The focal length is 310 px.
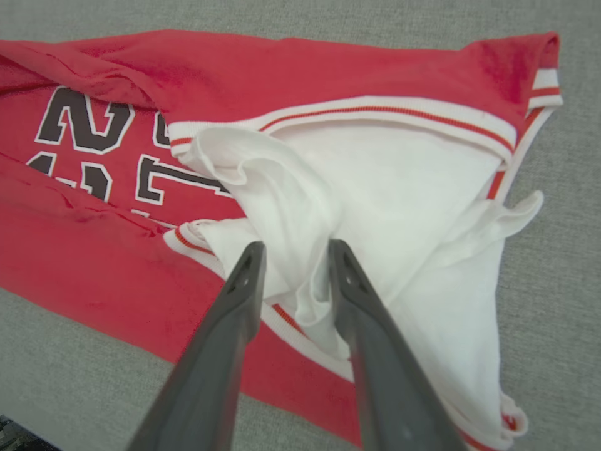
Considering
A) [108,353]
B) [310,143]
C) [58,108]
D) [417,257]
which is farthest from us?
[58,108]

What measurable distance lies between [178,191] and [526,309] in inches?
6.72

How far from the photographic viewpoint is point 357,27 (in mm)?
173

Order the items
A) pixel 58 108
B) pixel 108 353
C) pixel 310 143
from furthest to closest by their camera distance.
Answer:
1. pixel 58 108
2. pixel 108 353
3. pixel 310 143

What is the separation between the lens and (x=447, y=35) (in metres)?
0.164

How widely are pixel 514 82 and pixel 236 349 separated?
0.482 ft

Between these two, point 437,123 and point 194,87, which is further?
point 194,87

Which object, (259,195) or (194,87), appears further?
(194,87)

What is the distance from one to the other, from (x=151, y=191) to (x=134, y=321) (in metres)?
0.070

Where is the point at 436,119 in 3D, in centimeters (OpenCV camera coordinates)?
(5.3, -4.2, 12.4)

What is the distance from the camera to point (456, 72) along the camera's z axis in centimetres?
13.1

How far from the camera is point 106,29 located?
20.7cm

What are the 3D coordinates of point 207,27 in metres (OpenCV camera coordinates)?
(-0.059, -0.126, 0.191)

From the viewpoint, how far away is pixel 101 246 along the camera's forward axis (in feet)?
0.554

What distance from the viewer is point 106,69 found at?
0.556 ft

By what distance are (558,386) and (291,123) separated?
0.154m

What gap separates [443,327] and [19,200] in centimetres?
23.9

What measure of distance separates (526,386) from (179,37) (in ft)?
0.765

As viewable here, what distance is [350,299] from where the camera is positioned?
80 millimetres

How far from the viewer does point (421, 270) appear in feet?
0.382

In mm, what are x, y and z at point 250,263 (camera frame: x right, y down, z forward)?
(-15, 11, 89)

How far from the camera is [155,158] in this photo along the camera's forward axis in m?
0.170

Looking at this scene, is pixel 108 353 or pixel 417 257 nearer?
pixel 417 257
